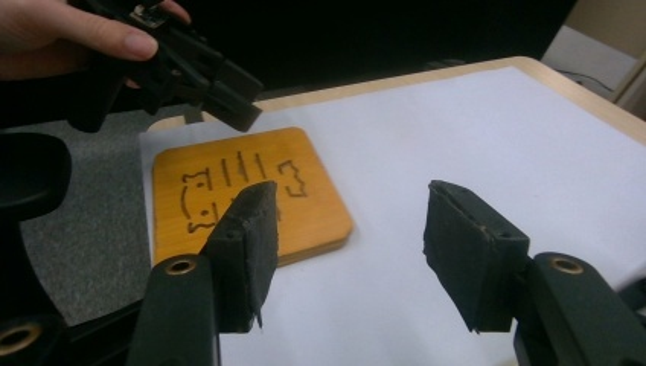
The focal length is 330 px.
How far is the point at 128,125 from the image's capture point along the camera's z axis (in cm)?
133.5

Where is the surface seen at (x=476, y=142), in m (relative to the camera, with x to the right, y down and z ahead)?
(0.164, -0.045, 0.352)

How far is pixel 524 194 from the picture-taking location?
0.302 metres

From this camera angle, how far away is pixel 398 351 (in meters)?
0.204

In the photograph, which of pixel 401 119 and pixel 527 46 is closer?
pixel 401 119

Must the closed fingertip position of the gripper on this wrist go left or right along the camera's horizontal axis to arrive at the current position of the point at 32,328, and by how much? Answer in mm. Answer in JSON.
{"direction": "left", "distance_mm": 58}

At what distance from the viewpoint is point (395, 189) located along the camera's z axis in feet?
0.979

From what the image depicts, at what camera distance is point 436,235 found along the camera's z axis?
0.094m

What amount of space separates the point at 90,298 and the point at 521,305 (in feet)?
3.456

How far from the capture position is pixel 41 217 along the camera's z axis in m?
1.017

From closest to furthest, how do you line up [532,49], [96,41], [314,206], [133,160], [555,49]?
[96,41]
[314,206]
[133,160]
[532,49]
[555,49]

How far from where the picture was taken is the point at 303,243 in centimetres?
24.5

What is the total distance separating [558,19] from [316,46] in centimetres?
89.1

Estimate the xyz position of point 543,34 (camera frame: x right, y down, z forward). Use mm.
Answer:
(836, -570, 1243)

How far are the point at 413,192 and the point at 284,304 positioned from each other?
15.0 cm

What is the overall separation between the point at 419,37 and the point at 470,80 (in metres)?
0.951

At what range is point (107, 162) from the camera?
1193 millimetres

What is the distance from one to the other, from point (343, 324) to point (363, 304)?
2.0 cm

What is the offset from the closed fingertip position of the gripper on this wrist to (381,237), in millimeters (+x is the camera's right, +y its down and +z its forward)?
(38, 33, 150)

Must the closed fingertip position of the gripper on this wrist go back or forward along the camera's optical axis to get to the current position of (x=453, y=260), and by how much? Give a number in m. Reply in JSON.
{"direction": "back", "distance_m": 0.027}

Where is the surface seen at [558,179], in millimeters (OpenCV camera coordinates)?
(229, -5, 318)

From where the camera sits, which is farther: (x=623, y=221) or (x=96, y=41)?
(x=623, y=221)

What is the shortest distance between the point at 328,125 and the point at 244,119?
4.83 inches

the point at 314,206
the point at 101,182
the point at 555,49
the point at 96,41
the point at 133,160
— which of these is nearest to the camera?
the point at 96,41

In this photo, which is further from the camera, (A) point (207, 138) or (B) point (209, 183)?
(A) point (207, 138)

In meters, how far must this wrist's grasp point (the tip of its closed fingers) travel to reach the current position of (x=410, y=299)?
0.145

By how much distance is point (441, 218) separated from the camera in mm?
92
